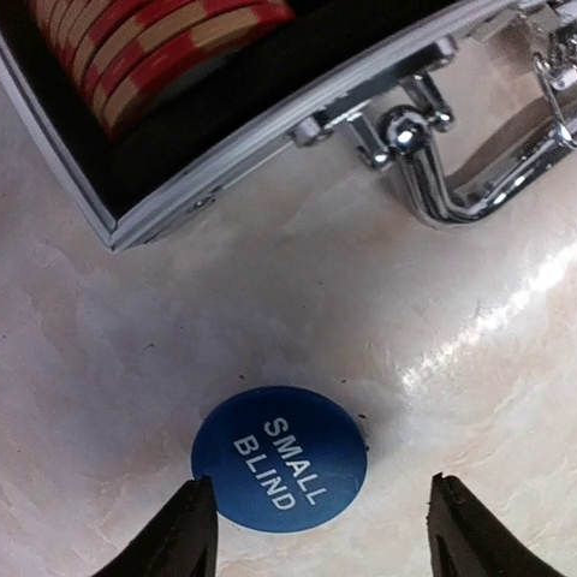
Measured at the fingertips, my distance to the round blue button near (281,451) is 0.017 m.
